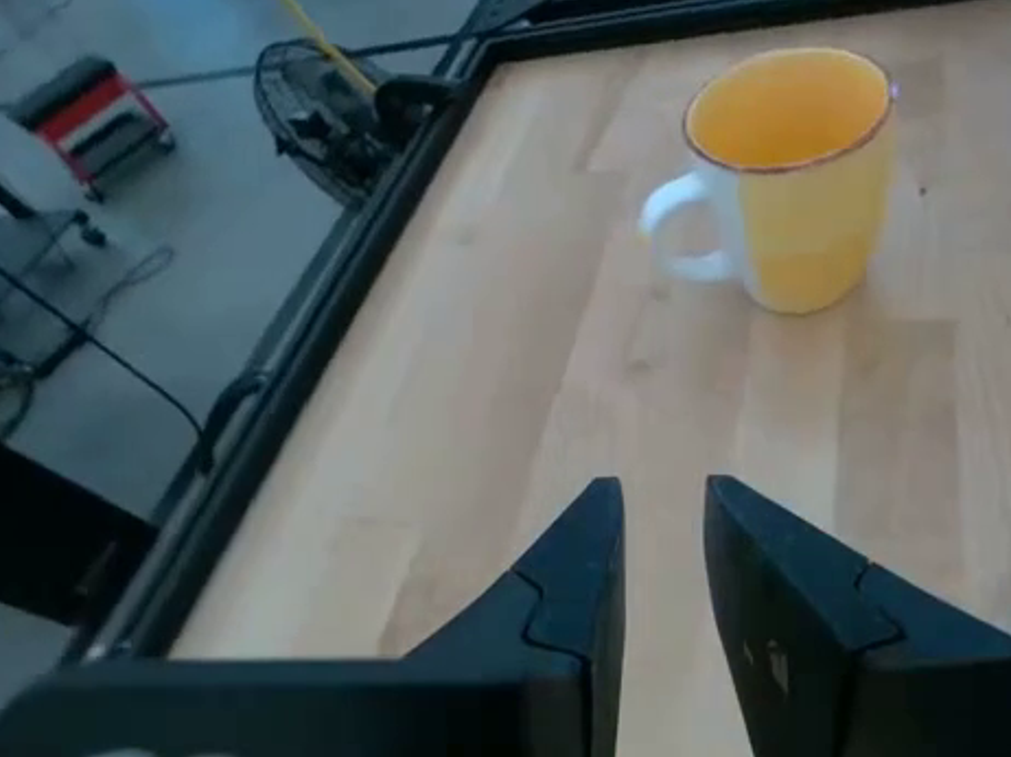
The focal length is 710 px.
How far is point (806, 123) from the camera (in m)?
0.325
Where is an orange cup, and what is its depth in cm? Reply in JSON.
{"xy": [786, 178], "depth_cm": 27.6}
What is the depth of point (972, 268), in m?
0.345
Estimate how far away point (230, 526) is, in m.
0.376
